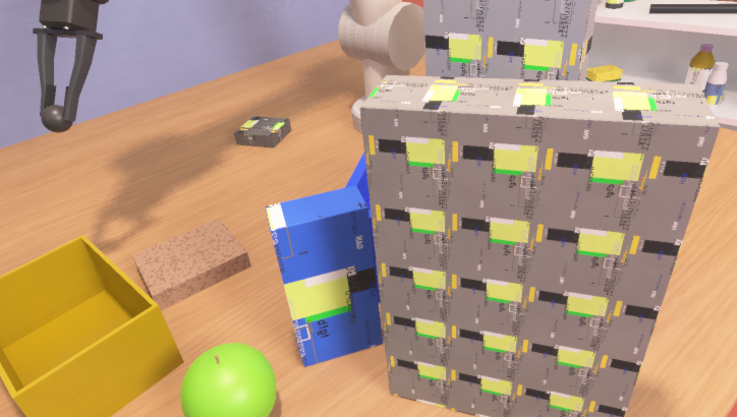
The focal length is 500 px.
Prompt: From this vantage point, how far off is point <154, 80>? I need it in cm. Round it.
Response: 116

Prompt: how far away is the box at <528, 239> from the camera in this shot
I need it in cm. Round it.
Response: 32

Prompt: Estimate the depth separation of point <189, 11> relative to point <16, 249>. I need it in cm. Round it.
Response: 43

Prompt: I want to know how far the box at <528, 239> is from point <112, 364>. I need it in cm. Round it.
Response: 39

